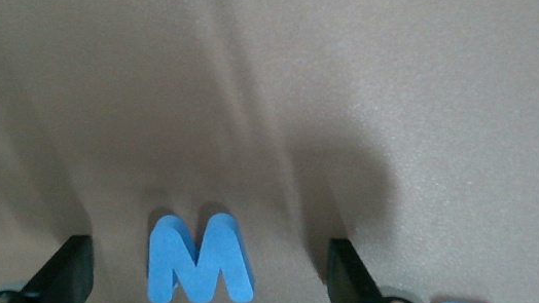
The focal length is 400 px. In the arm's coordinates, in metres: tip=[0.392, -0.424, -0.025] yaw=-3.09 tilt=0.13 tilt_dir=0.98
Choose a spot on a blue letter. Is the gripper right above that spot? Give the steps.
Blue letter: at (174, 258)
Going straight down, the gripper lands at: (210, 258)
Error right in the image ≈ -0.009 m
Error up in the image ≈ 0.013 m
Image right, in the arm's axes = (cos(yaw), sin(yaw)) = (cos(-3.09), sin(-3.09)) = (-0.999, -0.052)
Image up, in the arm's axes = (-sin(yaw), cos(yaw)) = (0.052, -0.999)
Move = error right * image right + error up * image up = -0.009 * (-0.999, -0.052) + 0.013 * (0.052, -0.999) = (0.010, -0.013) m
New position = tip + move = (0.392, -0.424) + (0.010, -0.013) = (0.402, -0.437) m
Length of the move = sqrt(0.010^2 + (-0.013)^2) = 0.016 m
Lined up (within 0.02 m)? 0.016 < 0.02, so yes
